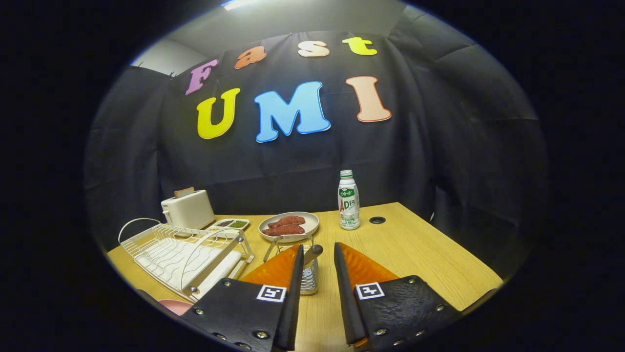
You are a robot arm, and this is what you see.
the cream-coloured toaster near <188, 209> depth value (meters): 0.442
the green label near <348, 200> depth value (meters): 0.428
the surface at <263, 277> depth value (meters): 0.082
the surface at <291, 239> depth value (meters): 0.401
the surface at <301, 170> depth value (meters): 0.669
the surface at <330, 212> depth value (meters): 0.620
